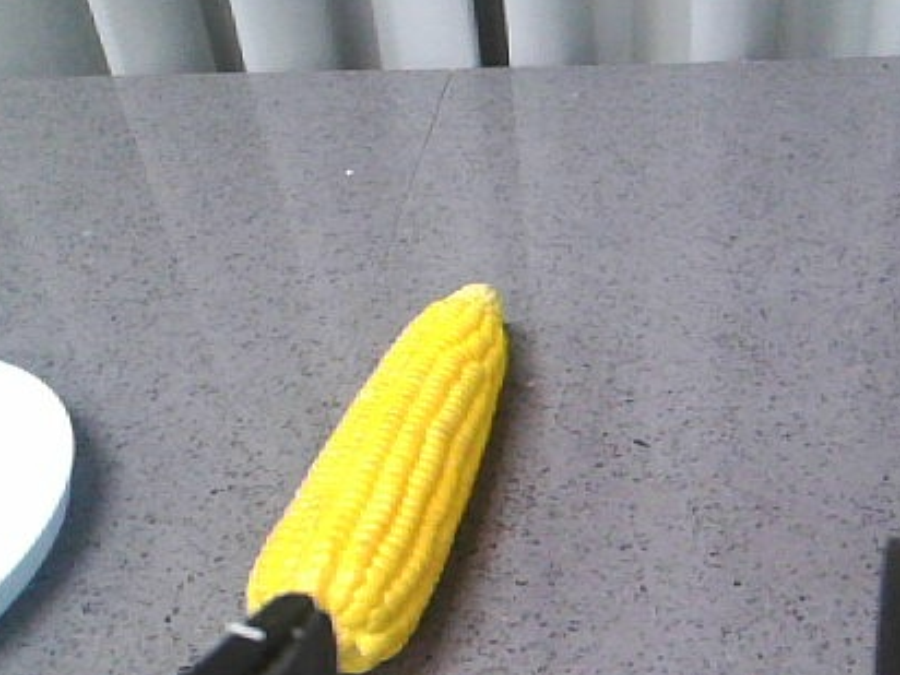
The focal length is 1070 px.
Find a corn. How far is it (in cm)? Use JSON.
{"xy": [363, 536], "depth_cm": 30.7}
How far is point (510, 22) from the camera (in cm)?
68.4
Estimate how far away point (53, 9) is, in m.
0.699
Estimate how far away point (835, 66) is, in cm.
66.4
